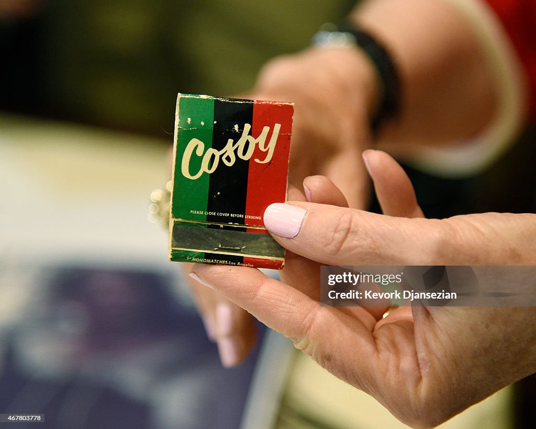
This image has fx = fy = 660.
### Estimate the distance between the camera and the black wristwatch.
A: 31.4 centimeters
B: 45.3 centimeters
A: 31.4 centimeters

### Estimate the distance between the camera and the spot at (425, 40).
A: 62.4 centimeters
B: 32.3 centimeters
B: 32.3 centimeters

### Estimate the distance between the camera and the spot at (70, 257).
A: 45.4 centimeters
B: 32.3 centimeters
B: 32.3 centimeters

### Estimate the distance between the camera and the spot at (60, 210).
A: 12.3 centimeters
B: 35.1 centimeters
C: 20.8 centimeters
B: 35.1 centimeters

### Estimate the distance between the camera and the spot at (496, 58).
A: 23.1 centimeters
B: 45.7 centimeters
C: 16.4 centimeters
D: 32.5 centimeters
D: 32.5 centimeters

